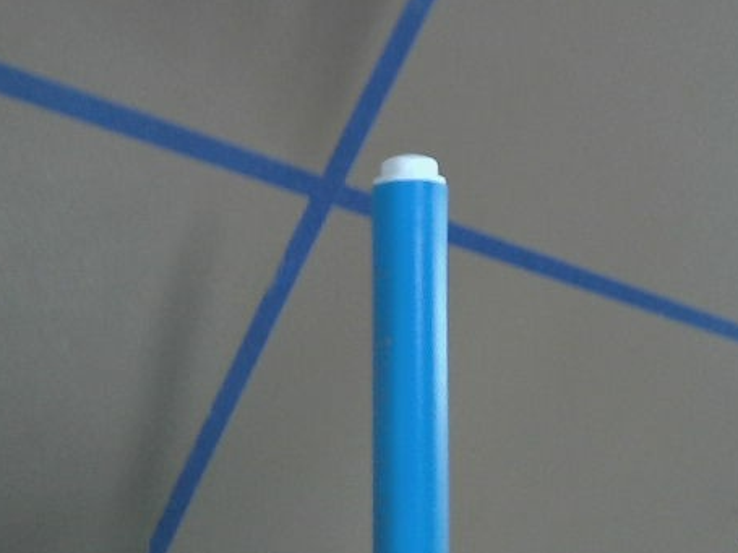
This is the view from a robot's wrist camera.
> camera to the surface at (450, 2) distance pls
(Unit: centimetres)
About 27.5cm from the camera.
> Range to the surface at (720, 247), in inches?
It's about 15.3in away.
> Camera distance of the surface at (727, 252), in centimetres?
Estimated at 39.2cm.
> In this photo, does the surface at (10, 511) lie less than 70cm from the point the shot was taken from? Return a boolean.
True
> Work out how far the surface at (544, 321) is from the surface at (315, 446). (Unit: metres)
Straight line: 0.124m.
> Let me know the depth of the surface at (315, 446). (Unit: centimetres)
The surface at (315, 446) sits about 34.8cm away.
